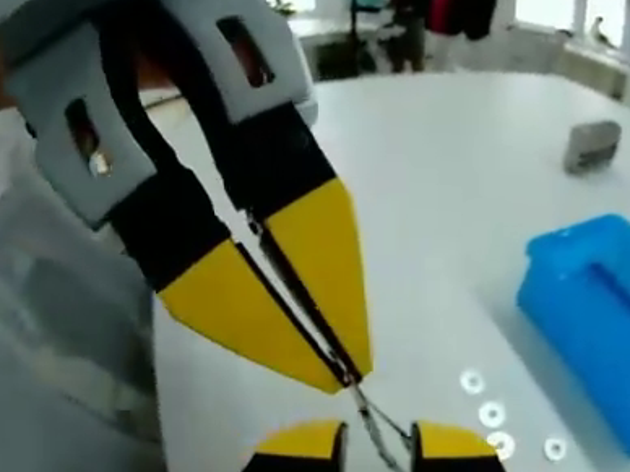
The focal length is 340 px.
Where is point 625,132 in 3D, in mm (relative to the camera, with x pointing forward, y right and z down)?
(485, 644, -240)

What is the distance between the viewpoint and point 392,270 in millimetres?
269

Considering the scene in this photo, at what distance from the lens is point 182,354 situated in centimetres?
22.8

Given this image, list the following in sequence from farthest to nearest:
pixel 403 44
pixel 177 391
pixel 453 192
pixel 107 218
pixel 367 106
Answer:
pixel 403 44, pixel 367 106, pixel 453 192, pixel 177 391, pixel 107 218

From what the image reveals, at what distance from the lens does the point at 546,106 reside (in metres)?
0.58

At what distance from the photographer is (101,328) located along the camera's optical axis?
23.2cm

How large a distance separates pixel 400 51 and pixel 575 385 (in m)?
2.52

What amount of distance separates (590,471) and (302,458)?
183 millimetres

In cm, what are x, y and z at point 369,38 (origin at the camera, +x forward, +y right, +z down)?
(190.1, 29.2, -125.5)

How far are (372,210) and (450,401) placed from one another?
20.2cm

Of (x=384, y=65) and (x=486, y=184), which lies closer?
(x=486, y=184)

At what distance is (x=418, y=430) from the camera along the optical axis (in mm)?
87

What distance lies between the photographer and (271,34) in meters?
0.08

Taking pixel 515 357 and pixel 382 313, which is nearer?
pixel 515 357

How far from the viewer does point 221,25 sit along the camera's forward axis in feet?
0.24

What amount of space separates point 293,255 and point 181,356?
196 mm

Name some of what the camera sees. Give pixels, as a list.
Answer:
- metal tweezers [372, 430]

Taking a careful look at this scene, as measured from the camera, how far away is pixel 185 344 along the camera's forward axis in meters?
0.23
